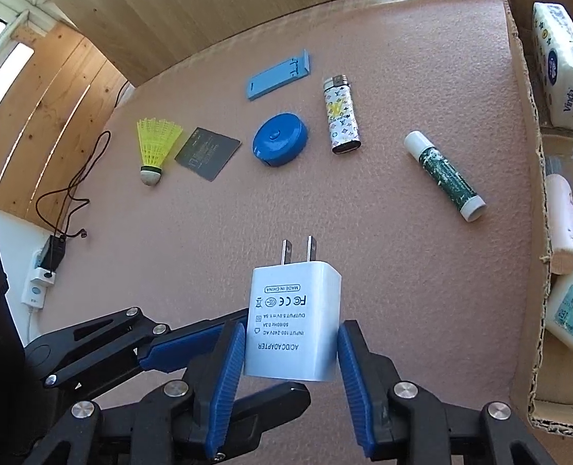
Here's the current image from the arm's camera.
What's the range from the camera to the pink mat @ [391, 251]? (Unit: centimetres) Looks like 19 centimeters.
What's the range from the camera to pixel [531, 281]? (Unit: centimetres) Looks like 12 centimeters.
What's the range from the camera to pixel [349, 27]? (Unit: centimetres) Looks like 29 centimeters.
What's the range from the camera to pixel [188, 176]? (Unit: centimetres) Looks like 34 centimeters.
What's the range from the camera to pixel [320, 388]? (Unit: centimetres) Looks like 18 centimeters.
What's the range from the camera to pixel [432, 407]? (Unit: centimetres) Looks like 7 centimeters.
